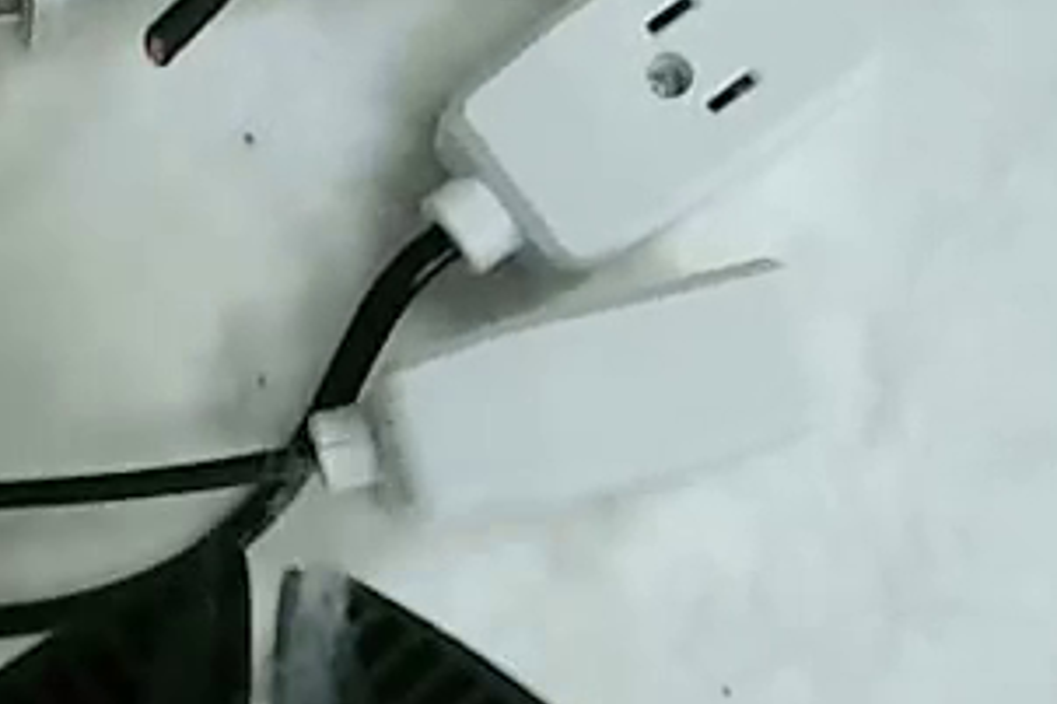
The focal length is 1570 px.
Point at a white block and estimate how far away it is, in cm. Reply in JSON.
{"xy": [582, 408], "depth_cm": 18.8}
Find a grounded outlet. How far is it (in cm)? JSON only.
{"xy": [659, 92], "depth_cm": 19.6}
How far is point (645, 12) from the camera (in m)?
0.194
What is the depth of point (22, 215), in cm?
20.2
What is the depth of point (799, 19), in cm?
19.6
